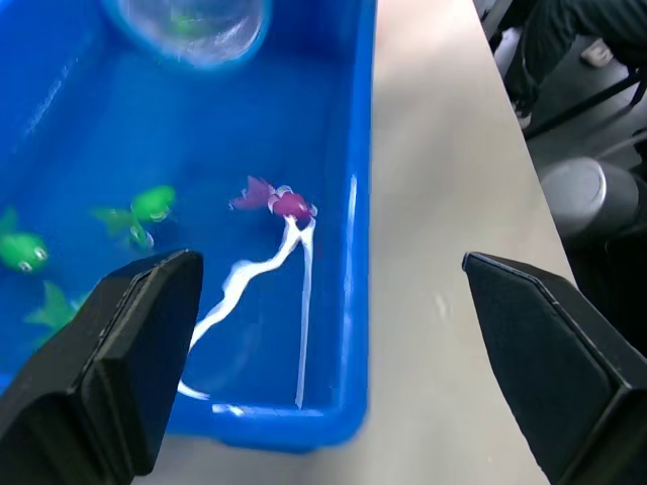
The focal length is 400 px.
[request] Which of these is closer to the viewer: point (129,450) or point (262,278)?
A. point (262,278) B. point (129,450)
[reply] B
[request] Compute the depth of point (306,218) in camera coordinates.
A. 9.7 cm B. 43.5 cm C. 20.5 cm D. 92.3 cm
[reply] C
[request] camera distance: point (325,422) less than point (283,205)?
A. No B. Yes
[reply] B
